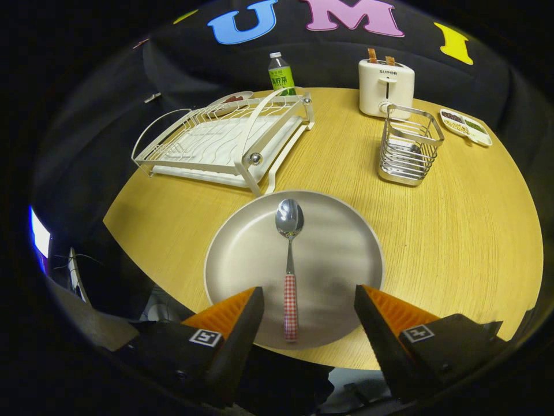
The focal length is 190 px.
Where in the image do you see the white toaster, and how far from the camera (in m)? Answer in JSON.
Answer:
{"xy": [386, 86], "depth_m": 0.256}

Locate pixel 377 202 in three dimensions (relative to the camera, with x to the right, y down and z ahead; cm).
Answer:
(13.1, -0.9, 22.3)

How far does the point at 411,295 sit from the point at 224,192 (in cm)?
31.7

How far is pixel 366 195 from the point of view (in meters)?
0.236

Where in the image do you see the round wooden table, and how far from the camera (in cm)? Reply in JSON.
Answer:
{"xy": [455, 231], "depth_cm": 15.9}

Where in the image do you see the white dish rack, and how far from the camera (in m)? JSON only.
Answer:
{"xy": [224, 141], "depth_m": 0.401}

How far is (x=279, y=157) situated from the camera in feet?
0.971

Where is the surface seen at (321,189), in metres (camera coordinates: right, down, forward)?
(0.063, -0.031, 0.264)

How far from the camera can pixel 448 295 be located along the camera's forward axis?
12.0cm

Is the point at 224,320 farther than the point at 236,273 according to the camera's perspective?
No

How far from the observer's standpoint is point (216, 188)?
32.6 centimetres

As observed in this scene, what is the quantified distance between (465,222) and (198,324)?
315mm

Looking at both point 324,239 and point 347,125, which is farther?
point 347,125

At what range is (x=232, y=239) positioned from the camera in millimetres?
234

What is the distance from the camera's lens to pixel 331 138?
33.2 centimetres

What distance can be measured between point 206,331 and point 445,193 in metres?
0.322

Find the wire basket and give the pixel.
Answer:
(410, 144)

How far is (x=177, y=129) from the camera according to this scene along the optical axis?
2.088 feet

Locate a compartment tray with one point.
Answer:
(464, 129)

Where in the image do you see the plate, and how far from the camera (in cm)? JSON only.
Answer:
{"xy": [339, 254], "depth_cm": 19.4}

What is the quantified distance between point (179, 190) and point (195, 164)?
0.132m

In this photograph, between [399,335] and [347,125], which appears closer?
[399,335]

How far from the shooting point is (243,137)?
0.201 m
